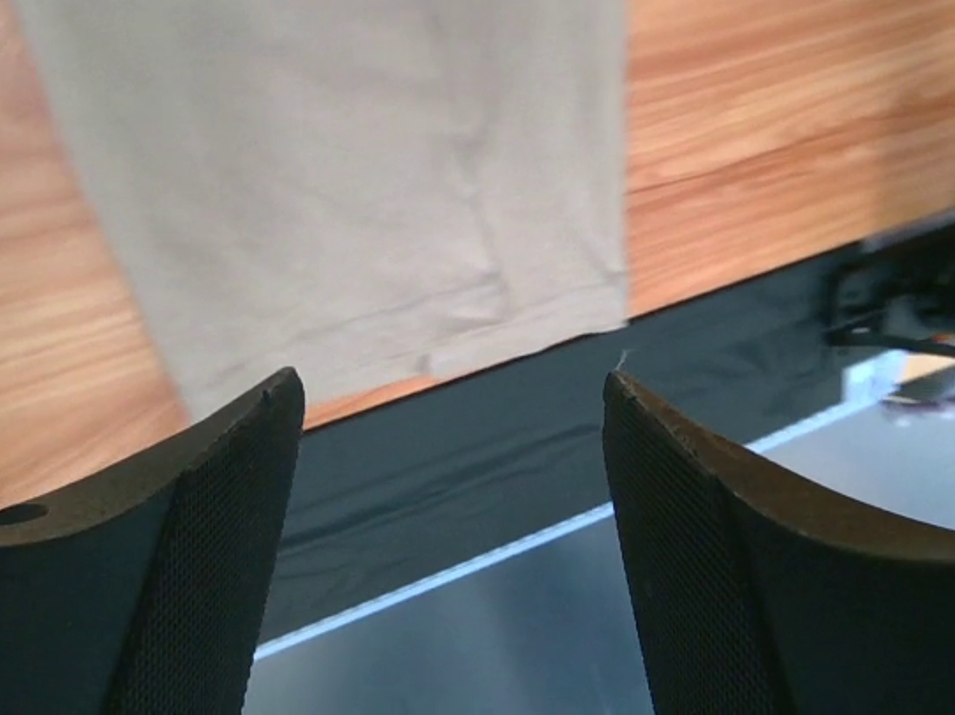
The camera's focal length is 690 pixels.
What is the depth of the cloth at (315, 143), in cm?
27.4
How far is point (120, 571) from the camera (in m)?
0.069
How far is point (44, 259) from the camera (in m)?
0.245
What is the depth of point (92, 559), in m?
0.063
